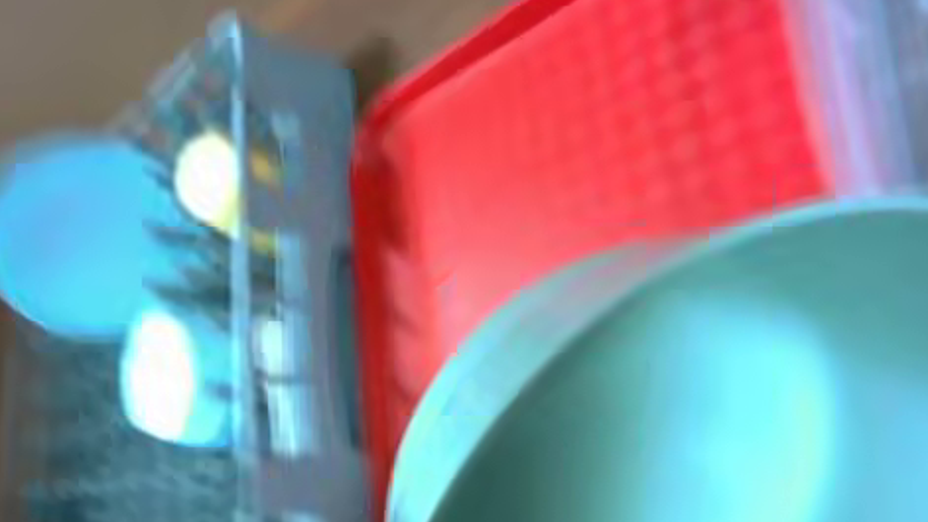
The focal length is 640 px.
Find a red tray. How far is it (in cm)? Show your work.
Position in the image: (597, 130)
Edge pixels: (358, 316), (783, 16)
Span in pixels = sqrt((783 - 358)^2 + (316 - 16)^2) = 520 px
True span ≈ 29.3 cm
Depth = focal length * true span / span in pixels = 640 * 29.3 / 520 = 36.1 cm
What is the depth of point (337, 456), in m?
0.425
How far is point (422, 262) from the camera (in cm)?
43.3
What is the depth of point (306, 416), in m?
0.417
